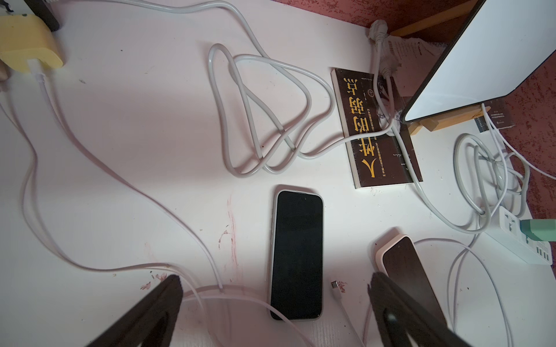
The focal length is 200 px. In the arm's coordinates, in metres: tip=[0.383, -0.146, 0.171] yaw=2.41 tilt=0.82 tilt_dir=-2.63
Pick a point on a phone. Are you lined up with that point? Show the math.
Phone: at (296, 270)
Where the gripper would land if lowered straight down: (234, 254)
Error right in the image ~ 0.079 m
Error up in the image ~ -0.019 m
Image right, in the arm's axes = (cos(yaw), sin(yaw)) = (cos(2.41), sin(2.41)) = (-0.744, 0.668)
Image up, in the arm's axes = (-sin(yaw), cos(yaw)) = (-0.668, -0.744)
Move = error right * image right + error up * image up = 0.079 * (-0.744, 0.668) + (-0.019) * (-0.668, -0.744) = (-0.046, 0.067) m
Goal = tip + move = (0.383, -0.146) + (-0.046, 0.067) = (0.337, -0.079) m
Length of the move = sqrt((-0.046)**2 + 0.067**2) = 0.081 m
Lined up (within 0.02 m)? 0.081 >= 0.02, so no
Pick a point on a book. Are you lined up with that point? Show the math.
Book: at (377, 162)
Where the gripper would land if lowered straight down: (234, 254)
Error right in the image ~ 0.232 m
Error up in the image ~ 0.132 m
Image right, in the arm's axes = (cos(yaw), sin(yaw)) = (cos(2.41), sin(2.41)) = (-0.744, 0.668)
Image up, in the arm's axes = (-sin(yaw), cos(yaw)) = (-0.668, -0.744)
Move = error right * image right + error up * image up = 0.232 * (-0.744, 0.668) + 0.132 * (-0.668, -0.744) = (-0.261, 0.057) m
Goal = tip + move = (0.383, -0.146) + (-0.261, 0.057) = (0.122, -0.089) m
Length of the move = sqrt((-0.261)**2 + 0.057**2) = 0.267 m
Lined up (within 0.02 m)? 0.267 >= 0.02, so no
